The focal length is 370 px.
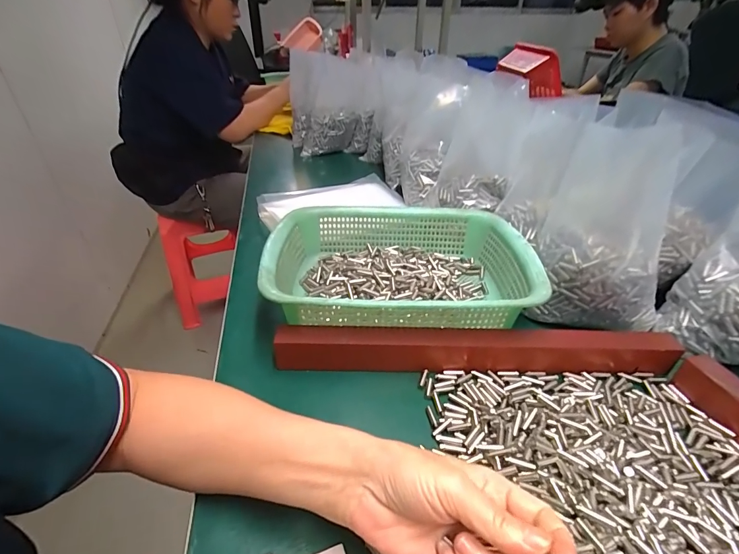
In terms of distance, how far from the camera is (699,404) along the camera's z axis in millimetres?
344

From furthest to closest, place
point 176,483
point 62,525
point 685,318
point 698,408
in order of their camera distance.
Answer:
point 62,525
point 685,318
point 698,408
point 176,483

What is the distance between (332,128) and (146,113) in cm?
52.5

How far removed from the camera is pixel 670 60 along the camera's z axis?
1.100 m

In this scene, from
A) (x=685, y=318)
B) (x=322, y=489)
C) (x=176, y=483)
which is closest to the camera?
(x=322, y=489)

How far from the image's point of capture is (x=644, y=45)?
3.909ft

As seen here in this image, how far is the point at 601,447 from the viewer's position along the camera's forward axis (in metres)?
0.286

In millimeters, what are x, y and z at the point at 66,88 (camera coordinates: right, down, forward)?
(-789, -492, 969)

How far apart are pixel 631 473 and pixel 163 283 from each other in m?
1.725

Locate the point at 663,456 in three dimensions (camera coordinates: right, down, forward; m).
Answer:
(0.237, 0.144, 0.300)

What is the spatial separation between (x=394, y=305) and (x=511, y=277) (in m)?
0.181

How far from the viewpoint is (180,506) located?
0.580 metres

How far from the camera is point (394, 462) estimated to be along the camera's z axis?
214mm

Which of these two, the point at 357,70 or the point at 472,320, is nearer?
the point at 472,320

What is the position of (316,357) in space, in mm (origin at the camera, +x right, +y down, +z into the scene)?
(-52, 78, 363)

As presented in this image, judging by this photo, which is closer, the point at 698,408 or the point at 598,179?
the point at 698,408

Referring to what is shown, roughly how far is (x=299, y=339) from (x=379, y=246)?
0.745 ft

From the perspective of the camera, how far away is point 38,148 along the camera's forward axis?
1058mm

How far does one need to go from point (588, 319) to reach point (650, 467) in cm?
16.6

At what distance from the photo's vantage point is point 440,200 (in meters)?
0.572

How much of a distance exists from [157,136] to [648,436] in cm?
122.0

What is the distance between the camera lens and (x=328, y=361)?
0.367 metres

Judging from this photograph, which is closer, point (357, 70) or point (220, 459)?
point (220, 459)
